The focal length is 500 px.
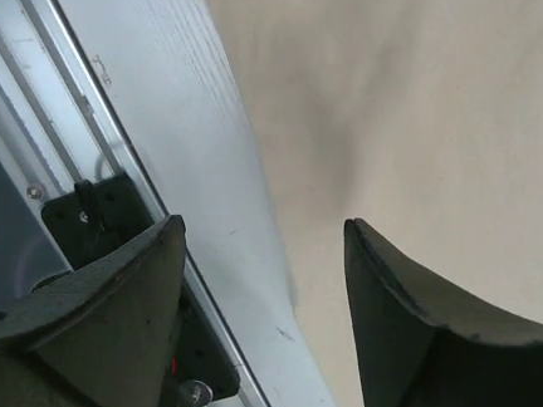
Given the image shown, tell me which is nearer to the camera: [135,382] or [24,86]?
[135,382]

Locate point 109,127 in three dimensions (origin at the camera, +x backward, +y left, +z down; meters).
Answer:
(-0.314, 0.103, -0.049)

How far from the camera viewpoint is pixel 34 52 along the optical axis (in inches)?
11.66

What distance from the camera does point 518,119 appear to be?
29.2 cm

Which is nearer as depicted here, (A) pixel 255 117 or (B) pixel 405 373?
(B) pixel 405 373

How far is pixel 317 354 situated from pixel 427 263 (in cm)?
11.2

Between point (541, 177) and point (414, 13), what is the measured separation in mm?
134

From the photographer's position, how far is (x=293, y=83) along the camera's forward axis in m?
0.293

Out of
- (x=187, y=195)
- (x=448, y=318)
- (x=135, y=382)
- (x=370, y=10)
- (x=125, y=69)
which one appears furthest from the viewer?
(x=187, y=195)

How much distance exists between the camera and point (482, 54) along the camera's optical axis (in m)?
0.277

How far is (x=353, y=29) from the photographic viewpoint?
27.7 centimetres

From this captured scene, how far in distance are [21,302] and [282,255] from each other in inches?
10.47

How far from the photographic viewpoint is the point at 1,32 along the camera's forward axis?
0.959 ft

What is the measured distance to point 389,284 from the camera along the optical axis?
9.4 cm

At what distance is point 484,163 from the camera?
1.003ft

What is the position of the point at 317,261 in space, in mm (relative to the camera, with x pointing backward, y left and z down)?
(-346, -32, 40)

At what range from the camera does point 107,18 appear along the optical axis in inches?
11.26

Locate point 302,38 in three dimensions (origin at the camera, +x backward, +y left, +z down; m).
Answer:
(-0.281, -0.018, -0.096)

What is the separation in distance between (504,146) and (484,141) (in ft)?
0.043

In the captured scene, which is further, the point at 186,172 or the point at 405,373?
the point at 186,172

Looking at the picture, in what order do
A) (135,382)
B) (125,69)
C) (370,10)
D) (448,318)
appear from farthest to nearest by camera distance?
(125,69) → (370,10) → (135,382) → (448,318)

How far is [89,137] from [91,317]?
0.260 meters
